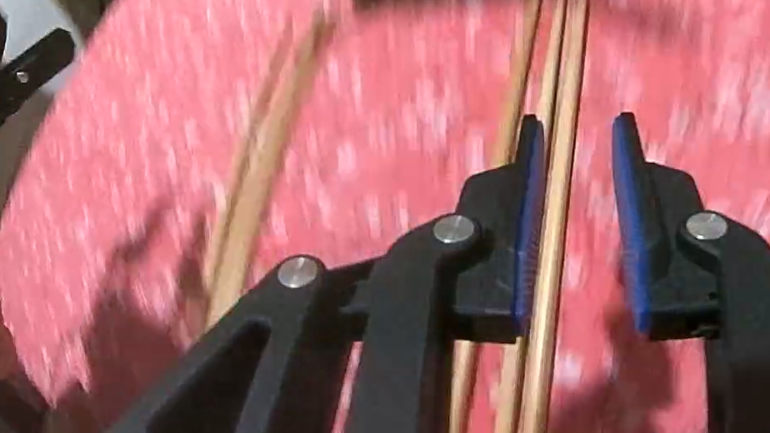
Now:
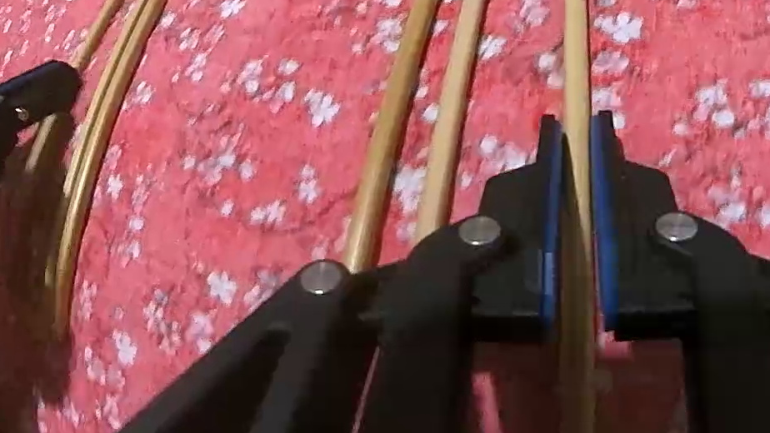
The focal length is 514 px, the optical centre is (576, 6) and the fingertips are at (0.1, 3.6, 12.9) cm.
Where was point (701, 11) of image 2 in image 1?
[712, 141]
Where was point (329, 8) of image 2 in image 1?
[427, 162]
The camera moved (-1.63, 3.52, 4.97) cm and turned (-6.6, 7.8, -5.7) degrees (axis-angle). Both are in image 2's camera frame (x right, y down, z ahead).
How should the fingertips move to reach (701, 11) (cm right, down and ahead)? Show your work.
In image 1: (712, 141)
Lens distortion: too large to triangulate
Estimated depth ≈ 15.7 cm
Right of the camera = (x - centre x) · depth / focal length = (701 - 576) · 15.7 / 514 = 3.8 cm
Down from the camera = (y - centre y) · depth / focal length = (11 - 6) · 15.7 / 514 = 0.2 cm
From the fingertips = (right, down, depth) - fingertips = (3.8, 0.2, 15.7) - (0.1, 3.6, 12.9) = (3.7, -3.4, 2.8) cm
Between the fingers? no
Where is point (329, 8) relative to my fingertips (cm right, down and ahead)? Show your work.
In image 1: (427, 162)
Lens distortion: too large to triangulate
Estimated depth ≈ 16.5 cm
Right of the camera ≈ -8.6 cm
Down from the camera ≈ 0.1 cm
From the fingertips = (right, down, depth) - fingertips = (-8.6, 0.1, 16.5) - (0.1, 3.6, 12.9) = (-8.7, -3.5, 3.6) cm
Between the fingers? no
